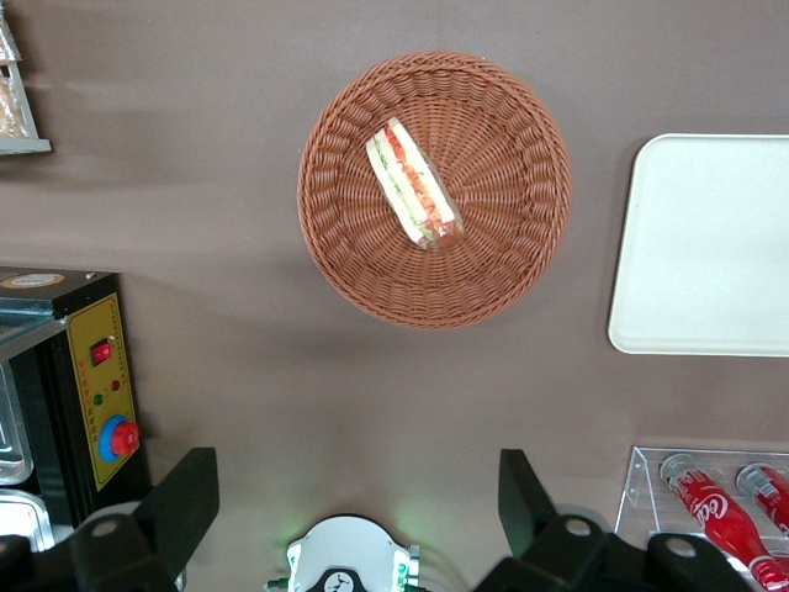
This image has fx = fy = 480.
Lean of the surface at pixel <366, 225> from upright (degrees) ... 88
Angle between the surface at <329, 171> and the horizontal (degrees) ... 61
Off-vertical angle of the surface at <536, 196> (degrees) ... 31
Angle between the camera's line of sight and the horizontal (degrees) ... 72
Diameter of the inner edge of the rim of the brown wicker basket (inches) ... 10.7
